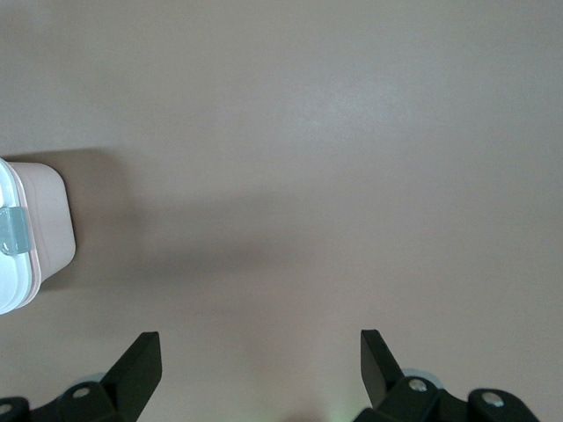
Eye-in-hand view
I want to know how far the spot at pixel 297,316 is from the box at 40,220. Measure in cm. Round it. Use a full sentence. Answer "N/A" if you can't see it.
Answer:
From the spot at pixel 297,316 to the box at 40,220 it is 47 centimeters.
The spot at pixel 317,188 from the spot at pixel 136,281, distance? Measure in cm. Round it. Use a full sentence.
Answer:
The Euclidean distance from the spot at pixel 317,188 to the spot at pixel 136,281 measures 39 centimeters.
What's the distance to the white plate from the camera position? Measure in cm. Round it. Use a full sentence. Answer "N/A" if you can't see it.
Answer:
N/A
